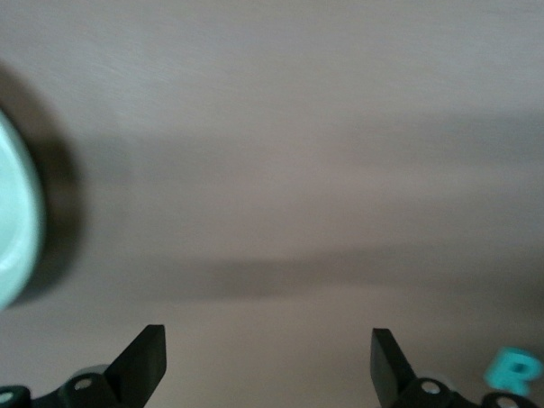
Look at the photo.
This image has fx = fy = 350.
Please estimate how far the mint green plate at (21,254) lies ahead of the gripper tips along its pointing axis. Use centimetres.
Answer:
approx. 8 cm
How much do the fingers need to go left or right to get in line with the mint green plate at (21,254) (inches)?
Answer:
left 7 in
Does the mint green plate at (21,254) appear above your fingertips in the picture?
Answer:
yes
